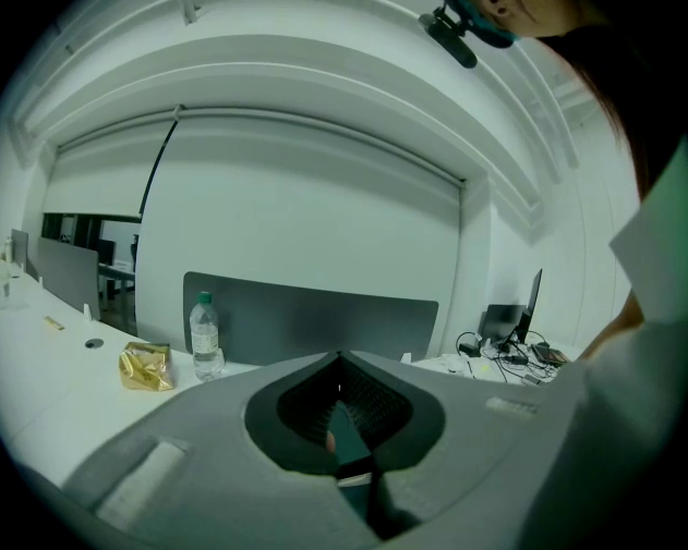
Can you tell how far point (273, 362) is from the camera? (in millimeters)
422mm
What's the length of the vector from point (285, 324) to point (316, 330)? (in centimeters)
8.9cm
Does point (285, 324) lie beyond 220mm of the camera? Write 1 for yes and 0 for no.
1
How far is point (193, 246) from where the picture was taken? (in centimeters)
54.6cm
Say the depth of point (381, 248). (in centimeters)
78.1cm
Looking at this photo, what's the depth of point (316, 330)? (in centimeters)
44.6cm
